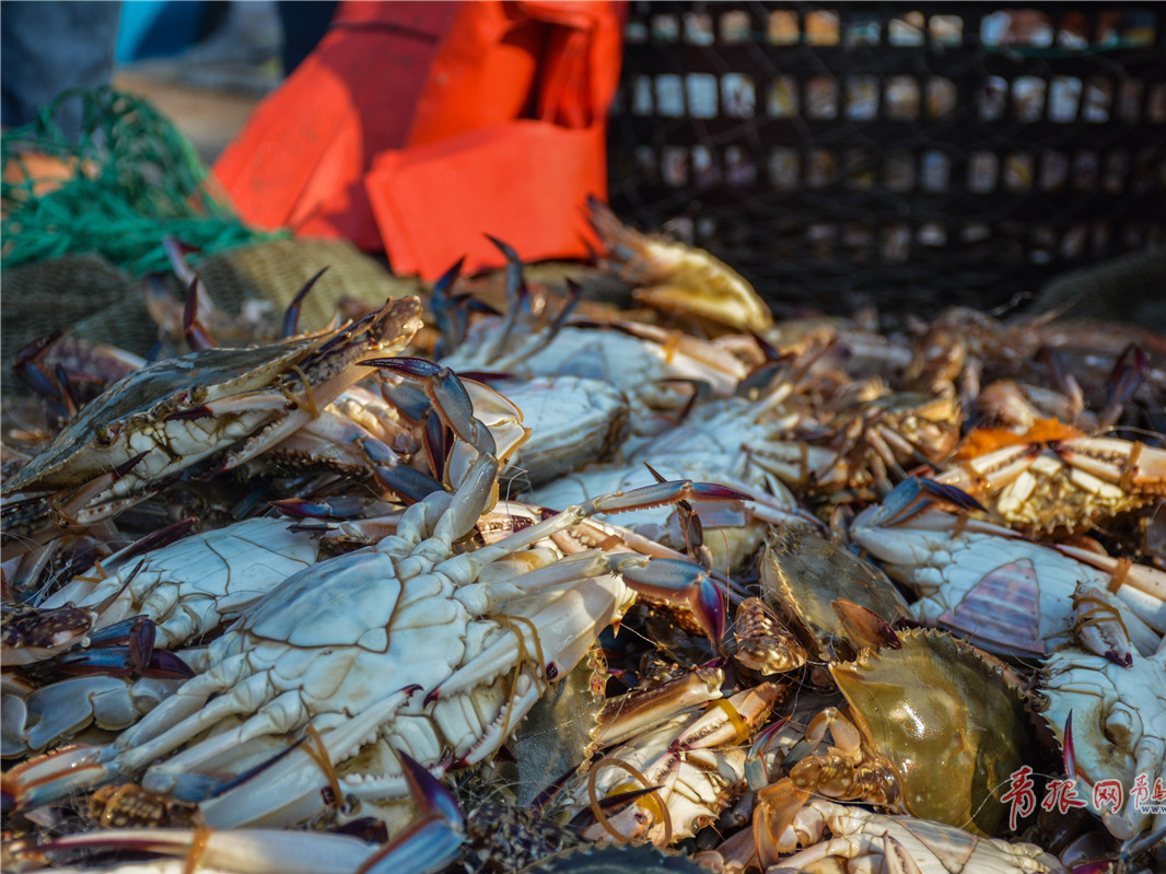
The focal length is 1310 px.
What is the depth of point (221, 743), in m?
0.409
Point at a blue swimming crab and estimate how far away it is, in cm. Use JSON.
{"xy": [389, 647], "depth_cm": 42.5}
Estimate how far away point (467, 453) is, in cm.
47.4
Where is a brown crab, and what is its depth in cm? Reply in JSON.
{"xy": [919, 732], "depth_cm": 46.1}
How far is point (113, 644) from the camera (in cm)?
43.3
